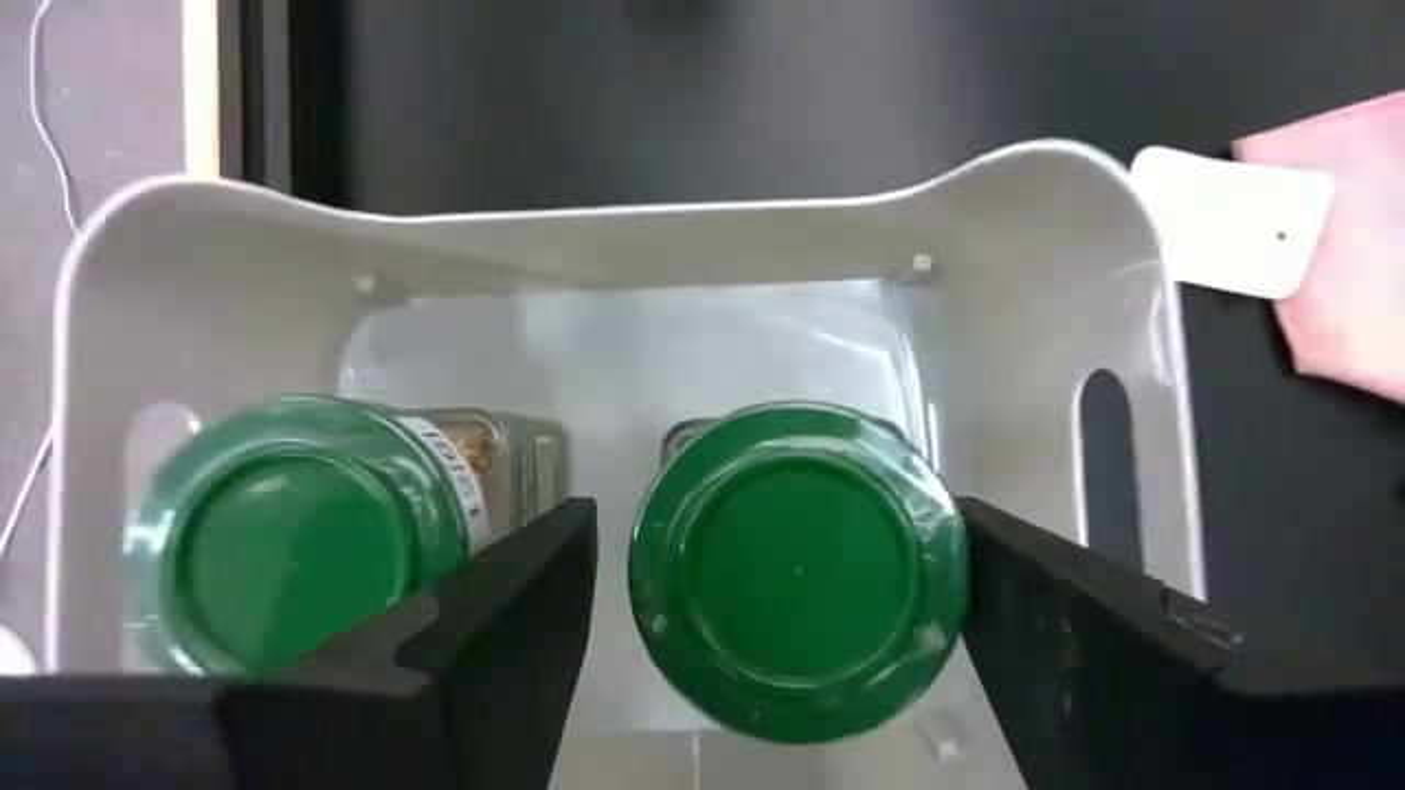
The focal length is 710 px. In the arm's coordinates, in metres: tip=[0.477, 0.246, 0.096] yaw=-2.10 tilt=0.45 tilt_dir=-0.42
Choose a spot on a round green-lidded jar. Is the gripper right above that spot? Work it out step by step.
Round green-lidded jar: pixel (797, 545)
Spot straight below the gripper: (774, 525)
Gap right in the image ≈ 0.003 m
Gap up in the image ≈ -0.001 m
Image right, in the arm's axes = (cos(yaw), sin(yaw)) = (cos(-2.10), sin(-2.10)) = (-0.505, -0.863)
Image up, in the arm's axes = (-sin(yaw), cos(yaw)) = (0.863, -0.505)
Move = gap right × image right + gap up × image up = 0.003 × (-0.505, -0.863) + (-0.001) × (0.863, -0.505) = (-0.002, -0.002) m
Target = tip + move = (0.477, 0.246) + (-0.002, -0.002) = (0.475, 0.244) m
Distance to move = √((-0.002)² + (-0.002)²) = 0.003 m
Lined up (within 0.02 m)? 0.003 < 0.02, so yes
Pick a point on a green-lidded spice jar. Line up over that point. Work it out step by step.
Green-lidded spice jar: pixel (330, 497)
Spot straight below the gripper: (774, 525)
Gap right in the image ≈ -0.057 m
Gap up in the image ≈ 0.005 m
Image right, in the arm's axes = (cos(yaw), sin(yaw)) = (cos(-2.10), sin(-2.10)) = (-0.505, -0.863)
Image up, in the arm's axes = (-sin(yaw), cos(yaw)) = (0.863, -0.505)
Move = gap right × image right + gap up × image up = -0.057 × (-0.505, -0.863) + 0.005 × (0.863, -0.505) = (0.033, 0.047) m
Target = tip + move = (0.477, 0.246) + (0.033, 0.047) = (0.510, 0.293) m
Distance to move = √(0.033² + 0.047²) = 0.057 m
Already lined up (within 0.02 m)? 0.057 ≥ 0.02, so no
